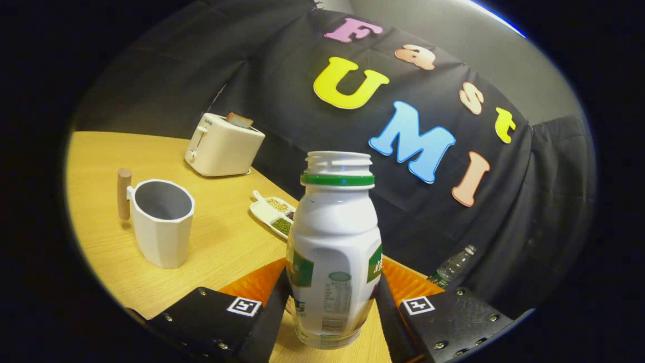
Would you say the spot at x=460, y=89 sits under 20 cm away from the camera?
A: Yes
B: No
B
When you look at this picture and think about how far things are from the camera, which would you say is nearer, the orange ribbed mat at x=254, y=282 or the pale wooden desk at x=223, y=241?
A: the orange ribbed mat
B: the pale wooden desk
A
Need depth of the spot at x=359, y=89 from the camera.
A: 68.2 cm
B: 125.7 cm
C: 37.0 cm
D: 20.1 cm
A
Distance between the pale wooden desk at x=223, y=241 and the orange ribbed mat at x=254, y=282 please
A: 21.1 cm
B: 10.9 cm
A
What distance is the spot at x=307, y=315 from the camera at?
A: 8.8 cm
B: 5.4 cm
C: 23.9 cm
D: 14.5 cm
A
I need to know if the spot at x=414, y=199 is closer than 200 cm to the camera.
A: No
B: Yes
B
